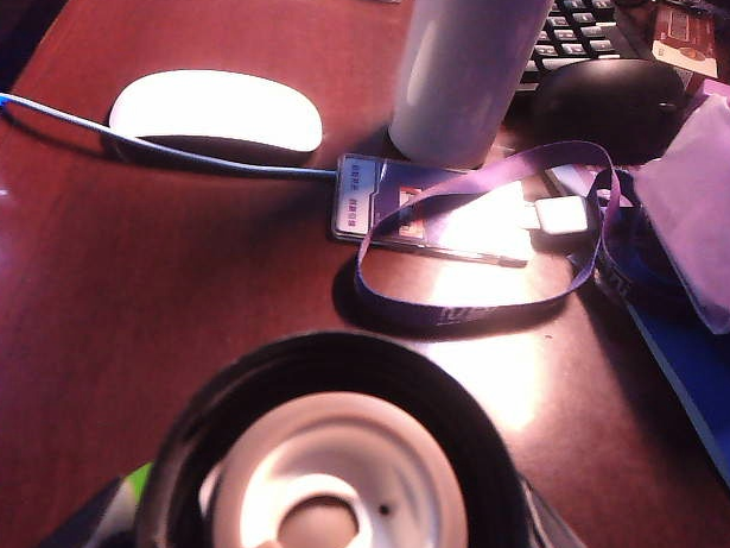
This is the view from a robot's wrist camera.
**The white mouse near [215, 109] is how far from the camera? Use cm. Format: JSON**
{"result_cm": 29.7}

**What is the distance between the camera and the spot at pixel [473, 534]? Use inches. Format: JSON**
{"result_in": 3.6}

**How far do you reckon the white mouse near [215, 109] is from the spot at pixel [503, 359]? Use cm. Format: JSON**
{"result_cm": 20.1}

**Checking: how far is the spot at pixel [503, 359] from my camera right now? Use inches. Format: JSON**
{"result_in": 9.5}

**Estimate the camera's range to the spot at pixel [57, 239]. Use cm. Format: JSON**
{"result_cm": 24.5}

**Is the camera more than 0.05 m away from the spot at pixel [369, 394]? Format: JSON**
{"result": true}

